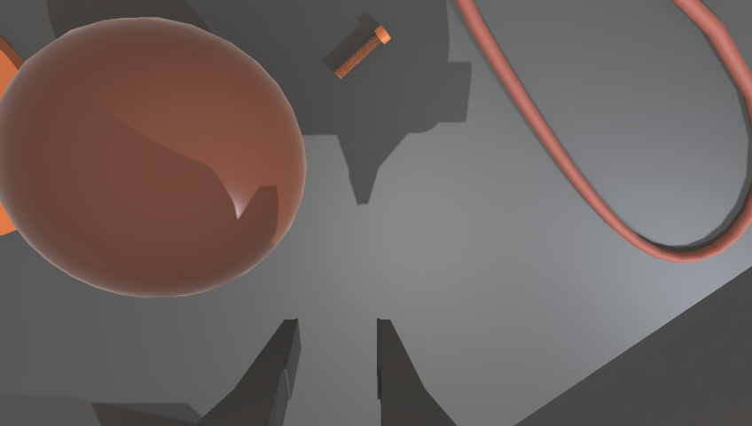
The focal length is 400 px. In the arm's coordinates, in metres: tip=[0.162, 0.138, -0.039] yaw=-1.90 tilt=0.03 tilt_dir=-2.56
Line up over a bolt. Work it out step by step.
Bolt: pixel (364, 51)
Going straight down, the gripper lands at: (343, 249)
Error right in the image: about 0.009 m
Error up in the image: about 0.073 m
Image right, in the arm's axes = (cos(yaw), sin(yaw)) = (cos(-1.90), sin(-1.90)) = (-0.323, -0.946)
Image up, in the arm's axes = (-sin(yaw), cos(yaw)) = (0.946, -0.323)
Move = error right * image right + error up * image up = 0.009 * (-0.323, -0.946) + 0.073 * (0.946, -0.323) = (0.066, -0.032) m
New position = tip + move = (0.162, 0.138) + (0.066, -0.032) = (0.228, 0.106) m
Length of the move = sqrt(0.066^2 + (-0.032)^2) = 0.073 m
Lined up before the move (within 0.02 m)? 0.073 >= 0.02, so no
